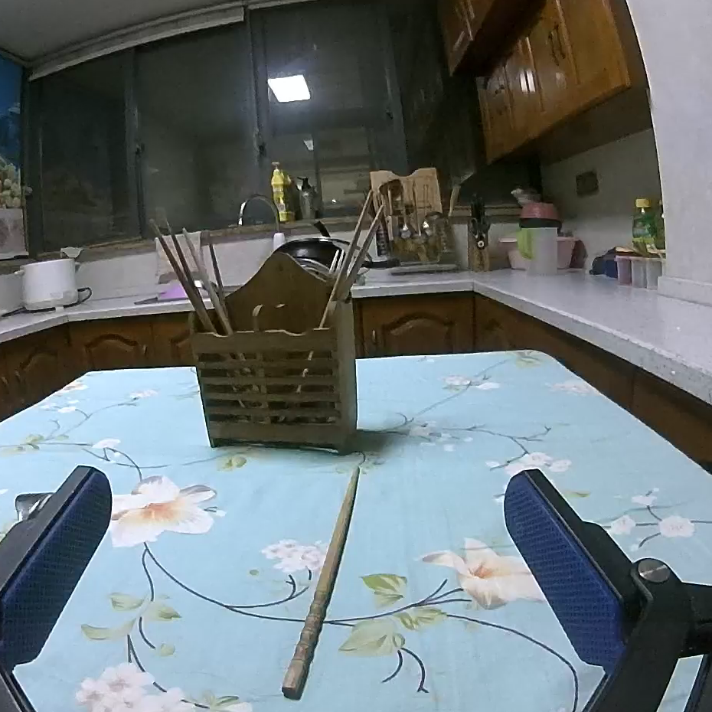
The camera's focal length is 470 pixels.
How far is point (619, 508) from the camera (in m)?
0.241
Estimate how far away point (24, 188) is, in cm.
206.7
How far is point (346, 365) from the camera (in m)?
0.412
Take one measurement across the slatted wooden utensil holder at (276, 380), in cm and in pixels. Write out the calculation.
Physical size ≈ 17.9 cm
Edge pixels: (273, 254), (273, 442)
Size in the image = 442 - 254 = 188 px
